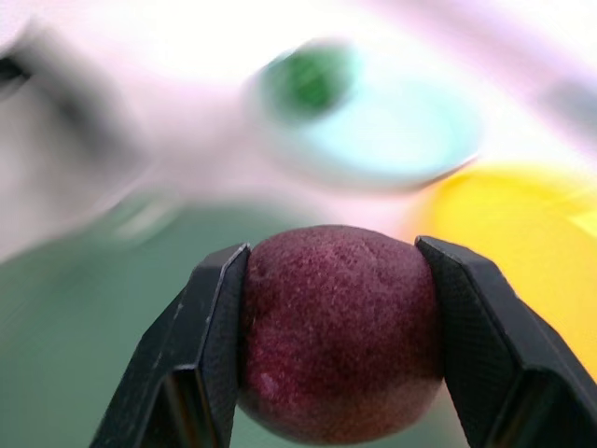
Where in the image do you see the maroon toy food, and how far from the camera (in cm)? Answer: (339, 330), 7.3cm
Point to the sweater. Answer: Not in this picture
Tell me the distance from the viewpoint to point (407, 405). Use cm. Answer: 7.6
